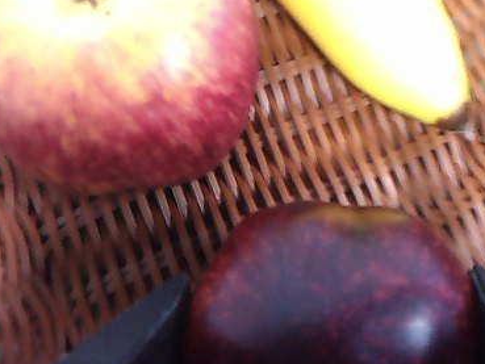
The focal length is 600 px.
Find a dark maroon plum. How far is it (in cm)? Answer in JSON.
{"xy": [331, 333], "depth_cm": 9.4}
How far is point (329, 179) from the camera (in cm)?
18.6
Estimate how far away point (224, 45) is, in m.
0.14
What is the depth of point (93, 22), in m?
0.12
